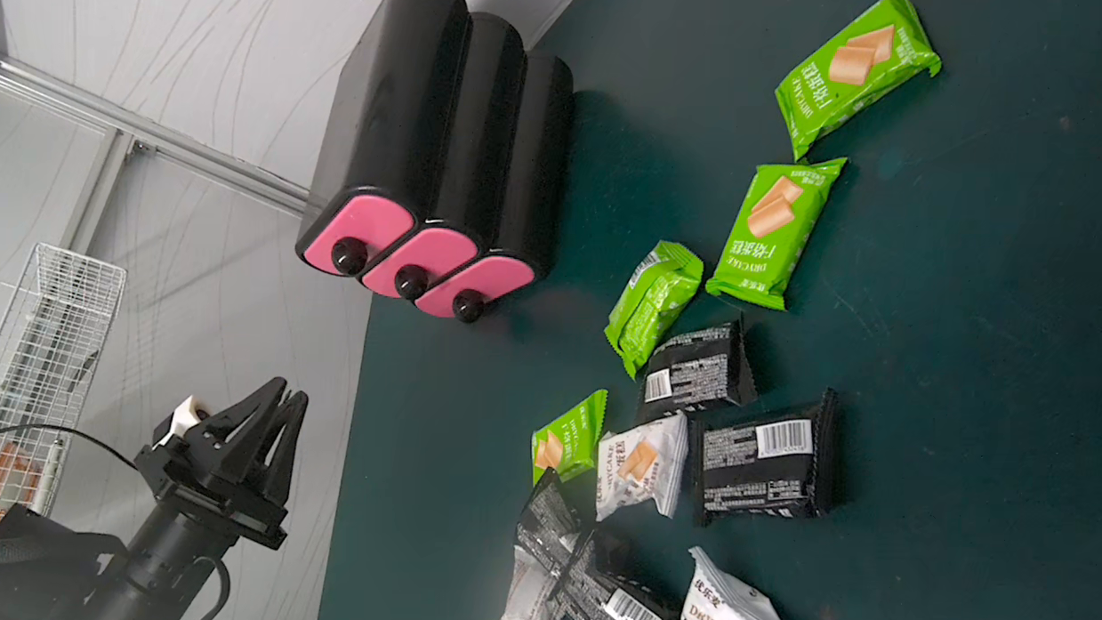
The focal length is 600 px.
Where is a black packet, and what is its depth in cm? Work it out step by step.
Location: (765, 462)
Edges: (694, 461), (833, 452)
Size in the image = √((833 − 694)² + (461 − 452)²) = 139 px
True size ≈ 6.9 cm
Depth = focal length × true size ÷ size in the image = 600 × 6.9 ÷ 139 = 29.8 cm
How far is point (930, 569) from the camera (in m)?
0.236
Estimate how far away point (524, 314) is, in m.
0.540
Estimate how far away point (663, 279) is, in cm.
37.0
